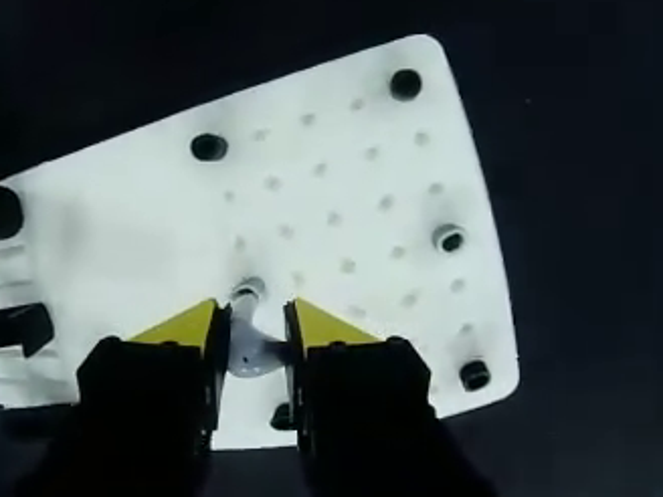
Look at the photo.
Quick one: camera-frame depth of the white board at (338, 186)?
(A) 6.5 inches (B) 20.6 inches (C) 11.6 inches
A

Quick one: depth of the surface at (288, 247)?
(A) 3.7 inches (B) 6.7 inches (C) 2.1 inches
B

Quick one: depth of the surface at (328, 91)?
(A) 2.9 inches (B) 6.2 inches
B

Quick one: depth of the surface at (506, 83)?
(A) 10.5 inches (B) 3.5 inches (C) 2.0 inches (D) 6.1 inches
D

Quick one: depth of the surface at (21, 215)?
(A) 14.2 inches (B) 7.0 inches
B

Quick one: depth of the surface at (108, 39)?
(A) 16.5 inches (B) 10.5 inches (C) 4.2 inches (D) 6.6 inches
D

